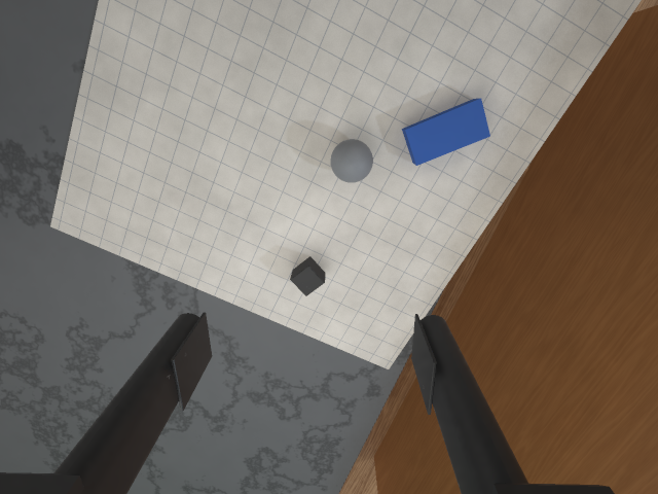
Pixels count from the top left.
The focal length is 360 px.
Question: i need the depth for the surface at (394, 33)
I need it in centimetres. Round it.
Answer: 34cm.

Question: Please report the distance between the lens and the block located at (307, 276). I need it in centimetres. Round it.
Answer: 40cm.

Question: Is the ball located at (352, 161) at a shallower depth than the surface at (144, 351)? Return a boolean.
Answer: True

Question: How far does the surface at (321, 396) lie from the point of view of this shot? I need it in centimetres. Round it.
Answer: 50cm.

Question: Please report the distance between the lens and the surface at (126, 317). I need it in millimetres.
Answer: 460mm.

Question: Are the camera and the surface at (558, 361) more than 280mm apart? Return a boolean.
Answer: True

